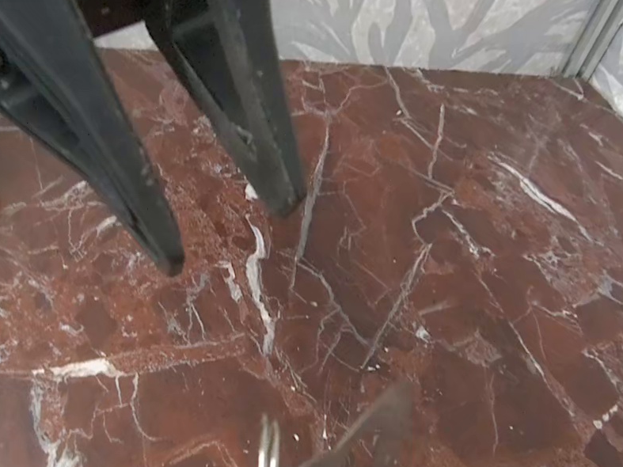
(1) Point [379, 216] further away than point [93, 307]?
Solution: Yes.
(2) Point [422, 127] further away than point [507, 390]?
Solution: Yes.
(3) Point [438, 130] further away than point [519, 392]?
Solution: Yes.
(4) Report the depth value at point [453, 125].
Solution: Around 60.2 cm.
(5) Taking depth into account, what's the distance between point [519, 392] and point [438, 130]?
Solution: Around 29.2 cm.
